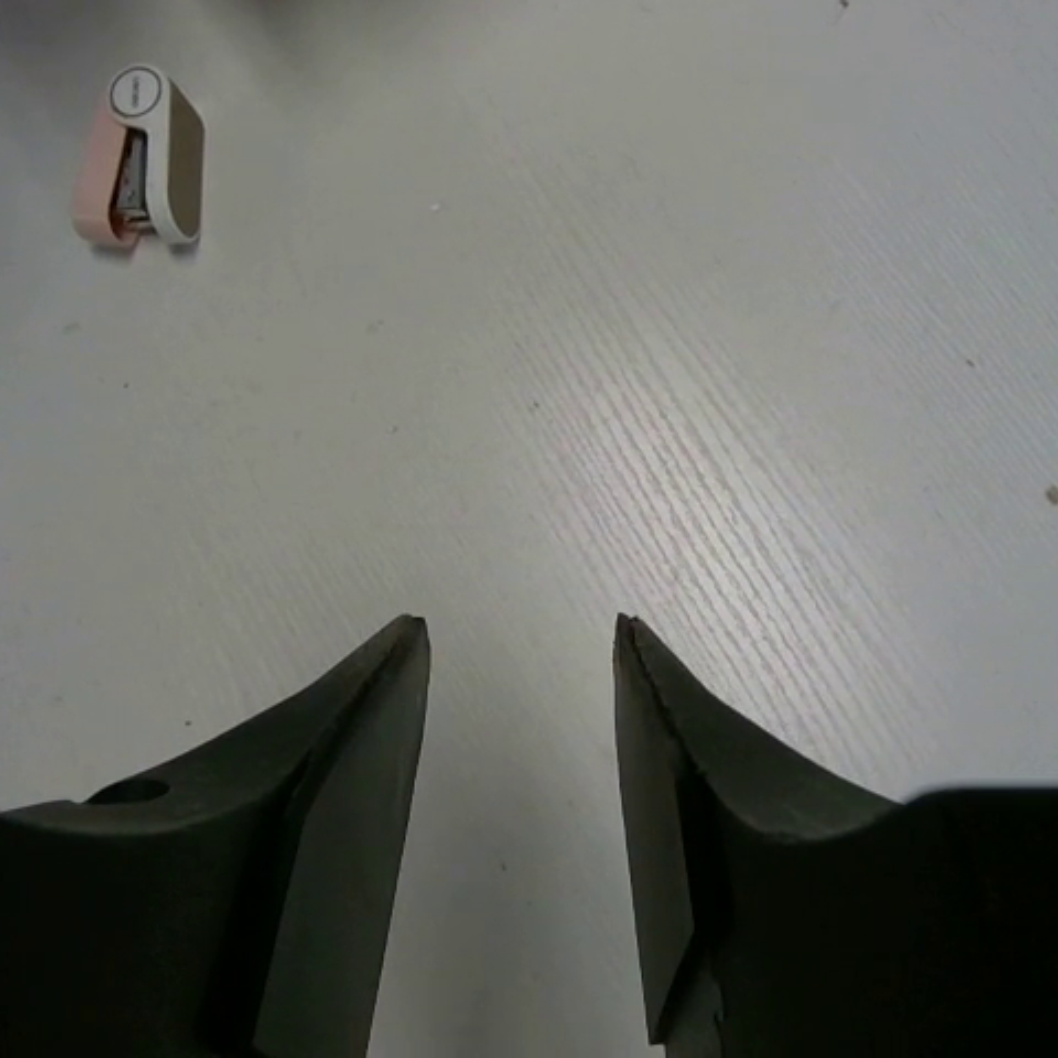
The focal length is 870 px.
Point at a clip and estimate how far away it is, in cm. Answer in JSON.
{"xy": [142, 175], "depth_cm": 32.4}
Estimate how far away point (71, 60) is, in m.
0.36
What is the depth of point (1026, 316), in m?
0.31
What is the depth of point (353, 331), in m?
0.33
